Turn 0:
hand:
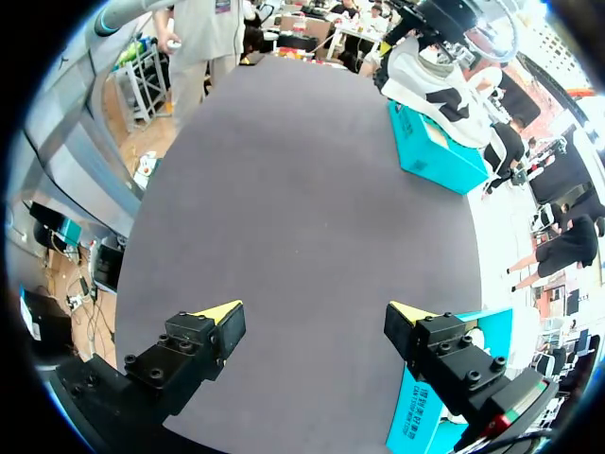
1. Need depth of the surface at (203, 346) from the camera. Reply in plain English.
The camera sees the surface at (203, 346) at a depth of 6.1cm.
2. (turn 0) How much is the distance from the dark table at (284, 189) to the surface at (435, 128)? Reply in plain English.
The real-world distance between the dark table at (284, 189) and the surface at (435, 128) is approximately 75.9cm.
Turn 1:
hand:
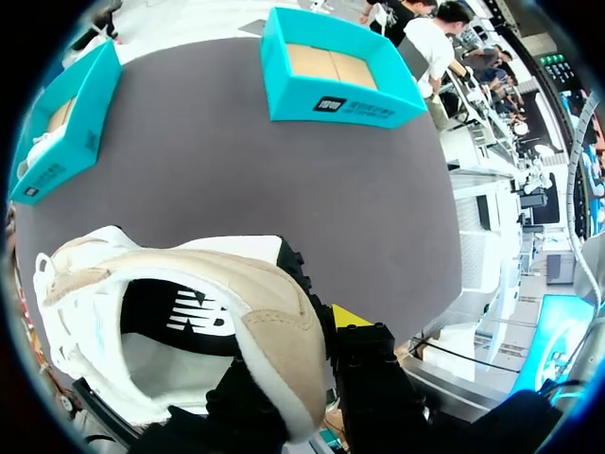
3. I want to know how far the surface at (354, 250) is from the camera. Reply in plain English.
Seen from the camera, the surface at (354, 250) lies at a depth of 43.2cm.
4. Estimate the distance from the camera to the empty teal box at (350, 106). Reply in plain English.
The distance between the camera and the empty teal box at (350, 106) comes out to 35.5cm.
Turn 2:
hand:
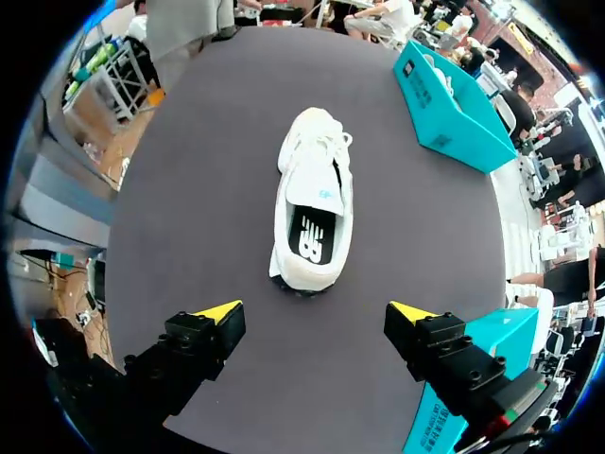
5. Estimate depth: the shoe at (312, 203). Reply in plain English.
The camera sees the shoe at (312, 203) at a depth of 20.6cm.
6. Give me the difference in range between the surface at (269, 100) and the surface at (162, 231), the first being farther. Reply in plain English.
The difference in camera distance, the surface at (269, 100) minus the surface at (162, 231), is 8.7cm.
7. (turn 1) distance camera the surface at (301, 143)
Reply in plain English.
Looking through the camera, the surface at (301, 143) is about 38.7cm away.
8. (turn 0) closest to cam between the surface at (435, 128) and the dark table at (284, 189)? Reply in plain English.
Of the surface at (435, 128) and the dark table at (284, 189), the camera is closer to the dark table at (284, 189).
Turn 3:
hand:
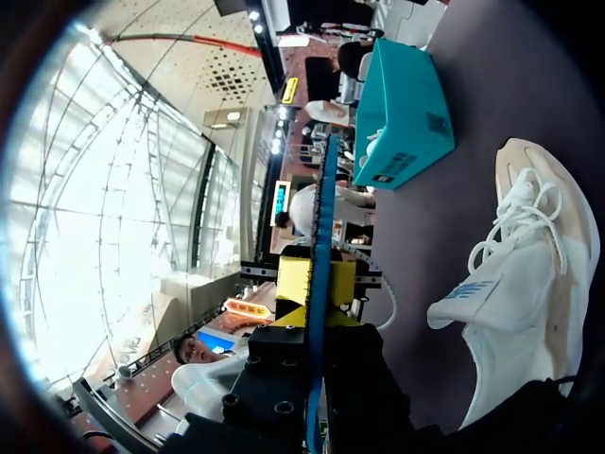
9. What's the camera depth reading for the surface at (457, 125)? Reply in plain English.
Seen from the camera, the surface at (457, 125) lies at a depth of 25.6cm.
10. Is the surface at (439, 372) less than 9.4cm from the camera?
No
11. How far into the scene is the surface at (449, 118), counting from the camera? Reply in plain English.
The photo places the surface at (449, 118) at a depth of 26.9cm.
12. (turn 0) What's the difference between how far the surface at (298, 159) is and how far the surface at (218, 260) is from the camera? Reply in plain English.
Relative to the surface at (218, 260), the surface at (298, 159) is further back by 11.4cm.
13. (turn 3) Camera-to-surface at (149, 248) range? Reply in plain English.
The camera sees the surface at (149, 248) at a depth of 401.5cm.
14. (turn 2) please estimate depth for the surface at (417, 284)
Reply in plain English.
The surface at (417, 284) is at a depth of 31.4cm.
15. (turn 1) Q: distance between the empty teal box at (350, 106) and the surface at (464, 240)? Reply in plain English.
The segment joining the empty teal box at (350, 106) and the surface at (464, 240) has a length of 234.2cm.
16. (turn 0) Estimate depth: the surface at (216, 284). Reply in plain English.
The depth of the surface at (216, 284) is 32.0cm.
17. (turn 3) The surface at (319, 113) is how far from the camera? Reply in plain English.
Relative to the camera, the surface at (319, 113) sits at a depth of 216.7cm.
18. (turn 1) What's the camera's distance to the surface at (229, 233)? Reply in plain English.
Seen from the camera, the surface at (229, 233) lies at a depth of 32.7cm.
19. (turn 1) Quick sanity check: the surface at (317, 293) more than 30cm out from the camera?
Yes
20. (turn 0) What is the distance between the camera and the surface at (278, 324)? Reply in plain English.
Measured from the camera, the surface at (278, 324) is 32.3cm away.
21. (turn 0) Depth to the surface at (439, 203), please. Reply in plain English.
The depth of the surface at (439, 203) is 51.9cm.
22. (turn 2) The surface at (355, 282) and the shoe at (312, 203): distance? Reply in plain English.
The actual distance between the surface at (355, 282) and the shoe at (312, 203) is close to 15.4cm.
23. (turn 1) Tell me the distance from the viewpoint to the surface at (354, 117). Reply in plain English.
The surface at (354, 117) is at a depth of 41.1cm.
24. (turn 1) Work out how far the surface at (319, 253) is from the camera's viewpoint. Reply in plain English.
From the lens, the surface at (319, 253) is about 39.6cm away.
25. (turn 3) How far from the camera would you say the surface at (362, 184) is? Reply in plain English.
From the lens, the surface at (362, 184) is about 61.5cm away.
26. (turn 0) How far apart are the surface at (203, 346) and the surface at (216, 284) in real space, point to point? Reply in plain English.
As the crow flies, the surface at (203, 346) to the surface at (216, 284) is 29.6cm.
